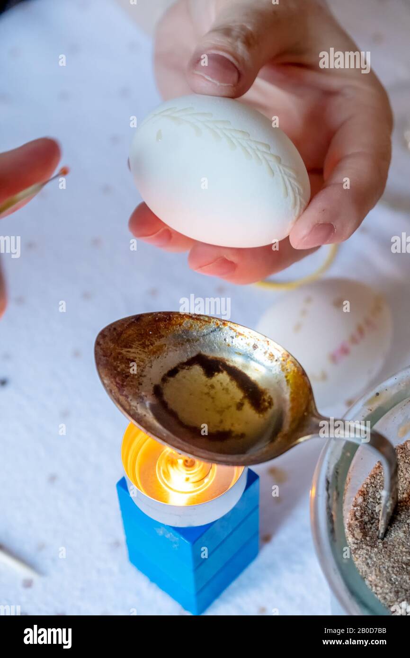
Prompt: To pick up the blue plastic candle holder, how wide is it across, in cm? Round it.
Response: 3

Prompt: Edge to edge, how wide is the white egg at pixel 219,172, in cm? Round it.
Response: 4

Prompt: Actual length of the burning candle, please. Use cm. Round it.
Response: 4

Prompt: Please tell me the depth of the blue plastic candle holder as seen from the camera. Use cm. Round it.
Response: 29

